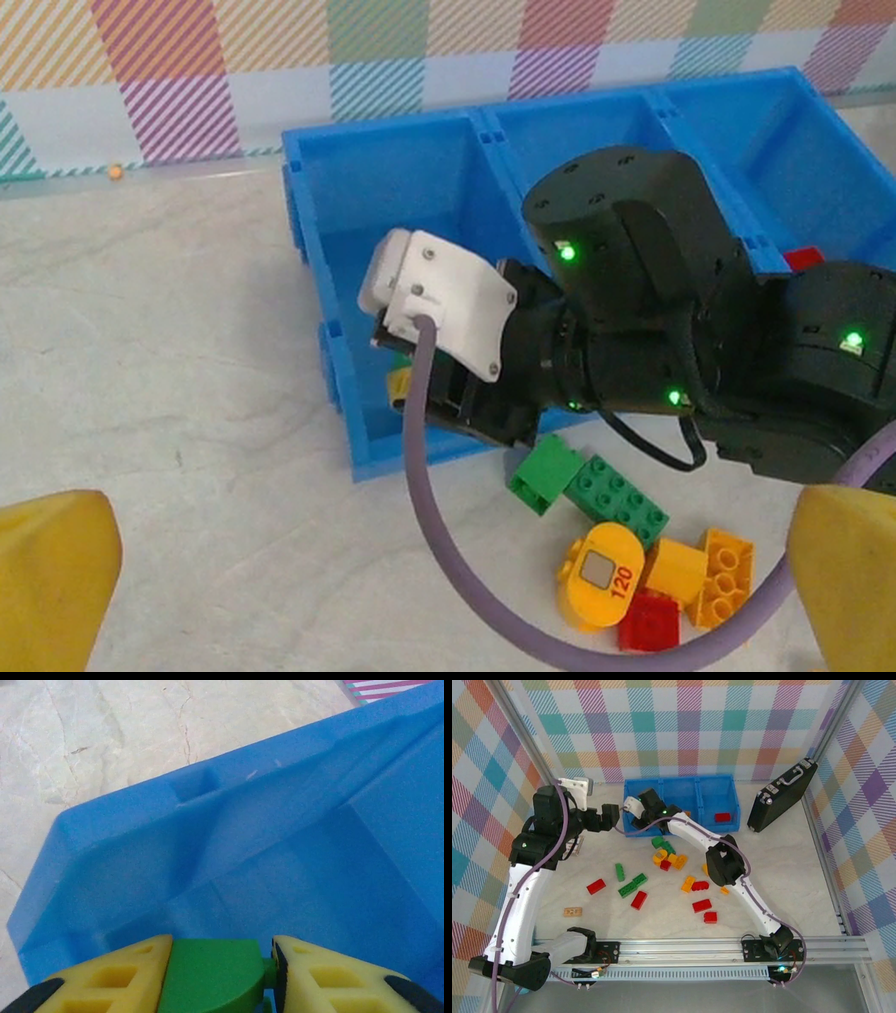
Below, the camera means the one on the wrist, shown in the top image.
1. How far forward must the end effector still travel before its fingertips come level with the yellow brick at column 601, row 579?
21.5 centimeters
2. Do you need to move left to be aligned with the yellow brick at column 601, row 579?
no
